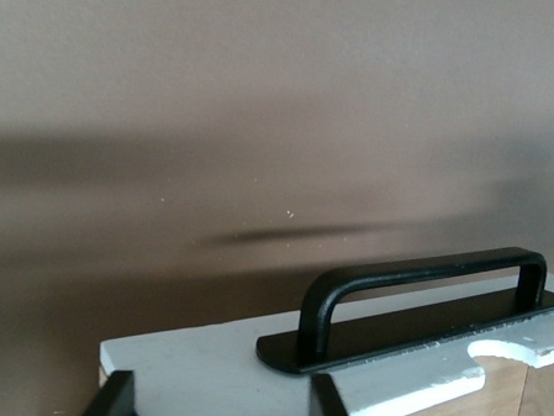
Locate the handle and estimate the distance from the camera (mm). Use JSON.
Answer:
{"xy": [421, 294], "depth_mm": 266}

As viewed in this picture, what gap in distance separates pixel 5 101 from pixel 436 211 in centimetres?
35.9

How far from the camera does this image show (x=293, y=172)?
0.347m

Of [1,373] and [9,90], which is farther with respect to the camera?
[1,373]

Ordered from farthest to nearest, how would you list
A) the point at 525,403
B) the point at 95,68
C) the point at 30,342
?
the point at 525,403, the point at 30,342, the point at 95,68

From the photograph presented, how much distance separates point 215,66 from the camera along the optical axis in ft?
0.963

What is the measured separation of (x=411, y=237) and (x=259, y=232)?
0.164 meters

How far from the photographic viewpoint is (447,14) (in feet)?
1.271

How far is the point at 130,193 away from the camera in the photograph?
0.937ft

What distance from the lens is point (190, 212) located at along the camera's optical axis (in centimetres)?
31.2

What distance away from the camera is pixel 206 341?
0.201 m

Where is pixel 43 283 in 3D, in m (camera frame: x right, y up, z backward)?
(-0.138, -0.044, -0.274)

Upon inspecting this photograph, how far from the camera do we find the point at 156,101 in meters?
0.279

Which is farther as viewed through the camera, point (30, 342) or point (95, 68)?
point (30, 342)

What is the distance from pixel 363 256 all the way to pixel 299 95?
0.509ft

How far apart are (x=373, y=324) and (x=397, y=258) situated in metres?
0.221

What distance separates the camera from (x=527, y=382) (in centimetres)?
35.5

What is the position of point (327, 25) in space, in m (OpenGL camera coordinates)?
(0.034, 0.125, -0.330)
